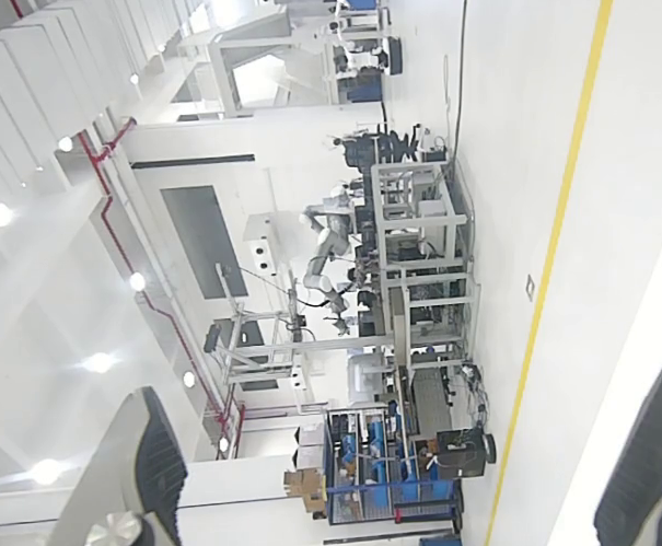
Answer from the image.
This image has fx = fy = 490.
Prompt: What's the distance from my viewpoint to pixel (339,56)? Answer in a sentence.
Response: Looking through the camera, pixel (339,56) is about 274 in away.

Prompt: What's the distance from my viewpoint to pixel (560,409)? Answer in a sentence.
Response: Looking through the camera, pixel (560,409) is about 88 in away.

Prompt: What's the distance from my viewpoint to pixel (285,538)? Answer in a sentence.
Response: Looking through the camera, pixel (285,538) is about 213 in away.

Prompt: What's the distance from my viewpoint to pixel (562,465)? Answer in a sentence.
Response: Looking through the camera, pixel (562,465) is about 87 in away.

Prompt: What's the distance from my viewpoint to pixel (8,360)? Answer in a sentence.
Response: Looking through the camera, pixel (8,360) is about 227 in away.

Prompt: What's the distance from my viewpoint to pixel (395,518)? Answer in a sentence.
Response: Looking through the camera, pixel (395,518) is about 208 in away.

